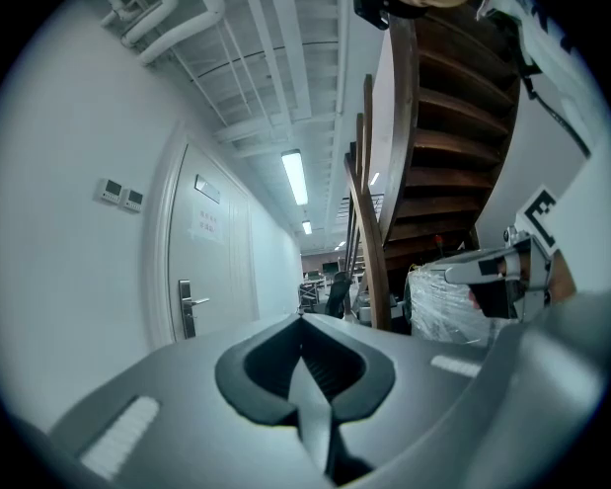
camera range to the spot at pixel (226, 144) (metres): 1.151
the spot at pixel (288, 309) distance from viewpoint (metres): 2.580
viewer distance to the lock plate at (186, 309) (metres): 0.596
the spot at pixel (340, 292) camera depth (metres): 1.978
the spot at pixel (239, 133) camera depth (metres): 0.996
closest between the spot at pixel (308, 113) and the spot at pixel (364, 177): spot at pixel (308, 113)
